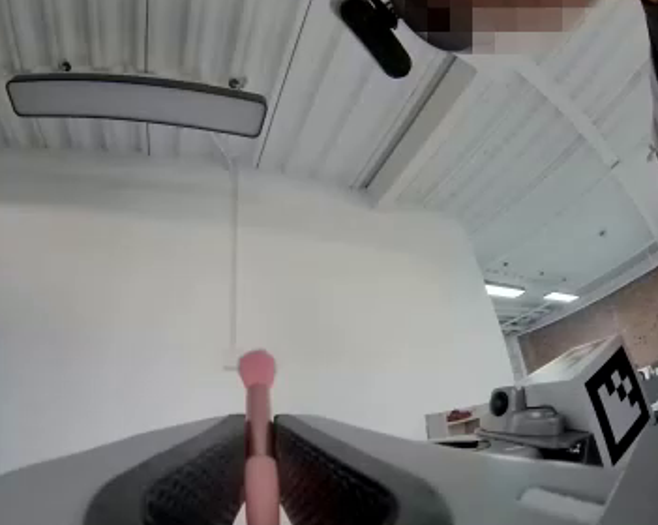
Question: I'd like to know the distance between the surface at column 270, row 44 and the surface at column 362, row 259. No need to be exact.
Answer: Approx. 1.4 metres

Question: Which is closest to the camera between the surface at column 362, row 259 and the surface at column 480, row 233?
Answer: The surface at column 362, row 259

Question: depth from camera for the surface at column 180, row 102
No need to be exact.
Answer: Approx. 1.1 metres

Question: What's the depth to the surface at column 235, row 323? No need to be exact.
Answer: Approx. 1.3 metres

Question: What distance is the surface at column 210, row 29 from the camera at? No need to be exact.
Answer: Approx. 1.2 metres

